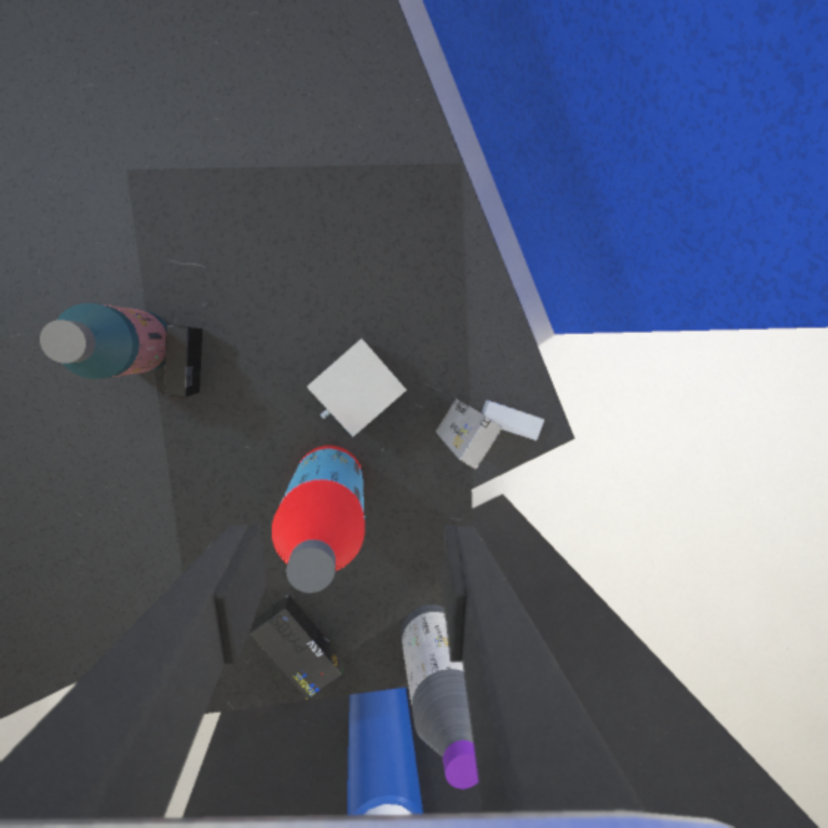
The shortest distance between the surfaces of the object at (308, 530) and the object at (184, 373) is 4.7 in.
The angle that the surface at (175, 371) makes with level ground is 0°.
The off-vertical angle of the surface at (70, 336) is 90°.
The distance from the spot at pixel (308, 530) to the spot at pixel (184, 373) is 8.2 in.
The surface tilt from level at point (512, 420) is 1°.
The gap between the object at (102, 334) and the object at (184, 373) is 0.3 in.
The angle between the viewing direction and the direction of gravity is 11°.
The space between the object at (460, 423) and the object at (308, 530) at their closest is 3.4 in.
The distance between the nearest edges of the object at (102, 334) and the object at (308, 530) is 6.3 in.
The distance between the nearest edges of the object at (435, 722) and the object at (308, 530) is 5.7 in.
